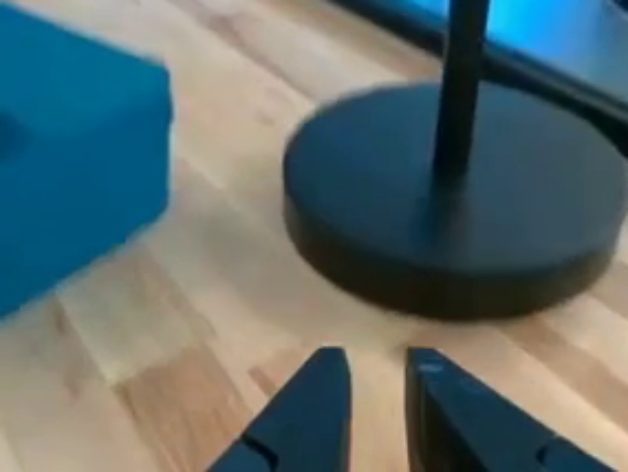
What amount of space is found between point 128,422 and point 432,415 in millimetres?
183

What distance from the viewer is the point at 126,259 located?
0.310 meters

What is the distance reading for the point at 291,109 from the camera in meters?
0.412

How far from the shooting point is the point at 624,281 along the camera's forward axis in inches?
11.65

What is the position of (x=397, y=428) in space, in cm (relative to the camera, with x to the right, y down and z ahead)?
(2.8, 6.6, 24.2)

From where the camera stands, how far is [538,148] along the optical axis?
32.4 centimetres

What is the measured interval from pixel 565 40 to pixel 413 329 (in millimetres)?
2426

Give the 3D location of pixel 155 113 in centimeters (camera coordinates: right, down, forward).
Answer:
(-6.4, -4.9, 28.9)

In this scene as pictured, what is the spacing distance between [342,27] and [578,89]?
0.571 ft

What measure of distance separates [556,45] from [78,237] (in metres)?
2.405

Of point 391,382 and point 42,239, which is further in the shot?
point 42,239

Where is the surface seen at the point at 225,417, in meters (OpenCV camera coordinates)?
(-0.030, 0.063, 0.245)

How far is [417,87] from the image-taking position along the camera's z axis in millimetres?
375

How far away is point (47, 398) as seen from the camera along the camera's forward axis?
25.2 cm

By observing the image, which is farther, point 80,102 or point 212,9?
point 212,9

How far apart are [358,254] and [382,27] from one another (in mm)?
265

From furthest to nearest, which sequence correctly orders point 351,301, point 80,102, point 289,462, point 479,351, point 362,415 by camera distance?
point 80,102, point 351,301, point 479,351, point 362,415, point 289,462

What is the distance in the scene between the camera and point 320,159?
0.321 metres

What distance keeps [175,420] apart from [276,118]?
20.7 centimetres

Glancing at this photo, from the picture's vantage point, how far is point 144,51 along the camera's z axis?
475 millimetres

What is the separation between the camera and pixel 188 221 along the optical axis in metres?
0.331

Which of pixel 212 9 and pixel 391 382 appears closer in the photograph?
pixel 391 382

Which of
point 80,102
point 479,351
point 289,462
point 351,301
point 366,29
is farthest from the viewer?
point 366,29
